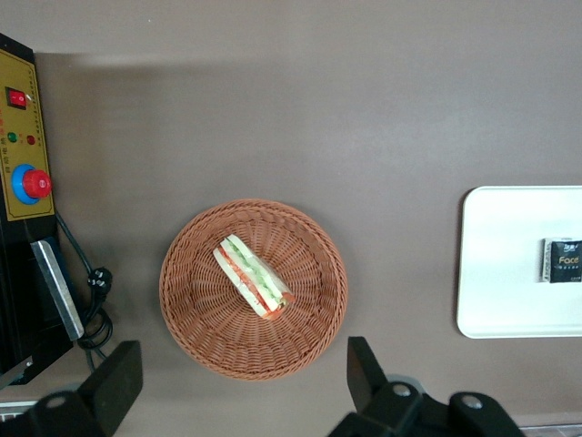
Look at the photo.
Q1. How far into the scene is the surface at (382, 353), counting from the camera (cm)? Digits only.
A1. 62.9

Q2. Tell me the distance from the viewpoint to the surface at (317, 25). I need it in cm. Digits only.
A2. 56.1

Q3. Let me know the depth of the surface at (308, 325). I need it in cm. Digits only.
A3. 59.7

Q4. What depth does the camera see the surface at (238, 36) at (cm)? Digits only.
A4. 56.1

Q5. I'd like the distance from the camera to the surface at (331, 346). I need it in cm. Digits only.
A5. 62.5

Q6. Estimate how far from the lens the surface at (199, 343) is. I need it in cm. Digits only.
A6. 57.9

